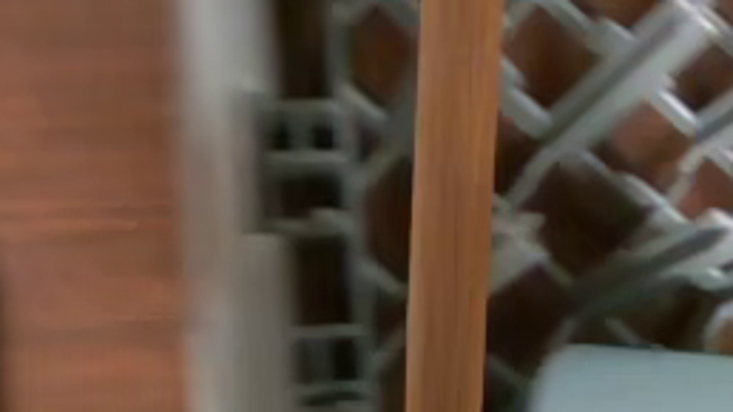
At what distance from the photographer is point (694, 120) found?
11.83 inches

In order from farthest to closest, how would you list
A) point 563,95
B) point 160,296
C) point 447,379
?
point 563,95 → point 160,296 → point 447,379

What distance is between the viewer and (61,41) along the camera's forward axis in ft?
0.920

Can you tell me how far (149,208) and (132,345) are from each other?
0.040 metres

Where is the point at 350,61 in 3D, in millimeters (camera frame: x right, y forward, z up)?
(-4, 287, 43)

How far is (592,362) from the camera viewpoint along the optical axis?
19.1 cm

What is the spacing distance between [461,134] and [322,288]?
0.187m

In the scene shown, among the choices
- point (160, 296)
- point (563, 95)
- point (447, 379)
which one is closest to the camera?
point (447, 379)

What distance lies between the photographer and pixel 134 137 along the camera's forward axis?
276 mm

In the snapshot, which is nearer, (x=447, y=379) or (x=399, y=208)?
(x=447, y=379)

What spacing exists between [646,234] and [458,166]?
22.1 cm

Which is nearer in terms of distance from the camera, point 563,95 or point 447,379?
point 447,379

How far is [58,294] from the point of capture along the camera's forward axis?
25.6 centimetres

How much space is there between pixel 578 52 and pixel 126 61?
0.462 ft

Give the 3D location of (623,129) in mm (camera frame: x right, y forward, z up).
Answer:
(84, 299, 24)

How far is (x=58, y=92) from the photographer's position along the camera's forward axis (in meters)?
0.275

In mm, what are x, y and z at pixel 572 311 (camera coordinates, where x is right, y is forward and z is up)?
(63, 275, -32)

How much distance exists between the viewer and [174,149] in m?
0.277

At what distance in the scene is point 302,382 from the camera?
0.257 meters

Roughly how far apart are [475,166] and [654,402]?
0.115 m

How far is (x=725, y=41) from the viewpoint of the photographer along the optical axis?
0.313 metres

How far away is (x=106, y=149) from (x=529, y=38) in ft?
0.446

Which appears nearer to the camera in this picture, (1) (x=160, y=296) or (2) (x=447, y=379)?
(2) (x=447, y=379)
